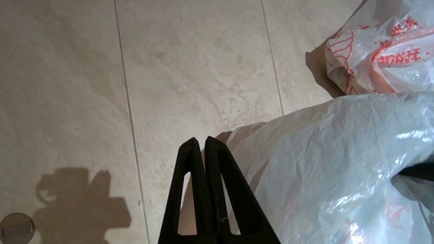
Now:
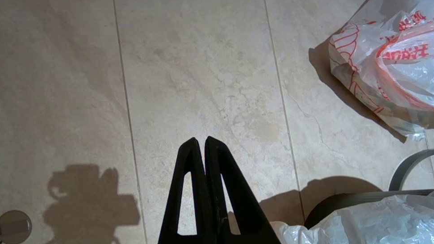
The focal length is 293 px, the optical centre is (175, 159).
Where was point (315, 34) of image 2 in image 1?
[311, 38]
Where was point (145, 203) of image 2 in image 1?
[148, 204]
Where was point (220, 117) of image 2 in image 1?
[220, 120]
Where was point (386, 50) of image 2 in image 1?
[381, 54]
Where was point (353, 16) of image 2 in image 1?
[348, 20]
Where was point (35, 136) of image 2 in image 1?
[38, 139]
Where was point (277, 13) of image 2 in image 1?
[275, 18]
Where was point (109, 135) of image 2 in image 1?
[111, 137]
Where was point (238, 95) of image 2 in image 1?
[238, 98]
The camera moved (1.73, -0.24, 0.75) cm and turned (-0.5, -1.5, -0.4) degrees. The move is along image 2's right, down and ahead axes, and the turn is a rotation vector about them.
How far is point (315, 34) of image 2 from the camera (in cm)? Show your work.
In image 1: (311, 38)
Lens distortion: small
With the camera's turn undone = (311, 38) rotated by (0.5, 1.5, 0.4) degrees = (322, 34)
Parallax in x = 322 − 315 = 7 px, too small to triangulate
Depth ≈ 60.4 cm
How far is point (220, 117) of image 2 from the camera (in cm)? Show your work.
In image 1: (220, 120)
Lens distortion: small
With the camera's turn undone = (220, 120) rotated by (0.5, 1.5, 0.4) degrees = (228, 118)
Parallax in x = 228 − 220 = 8 px, too small to triangulate
Depth ≈ 56.4 cm
